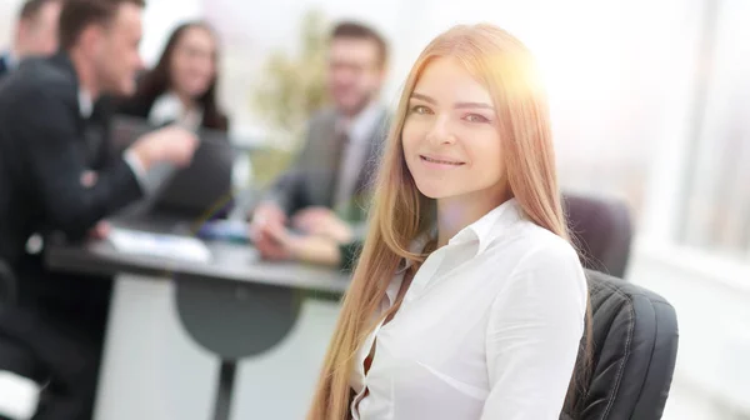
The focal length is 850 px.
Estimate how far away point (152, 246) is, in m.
2.57
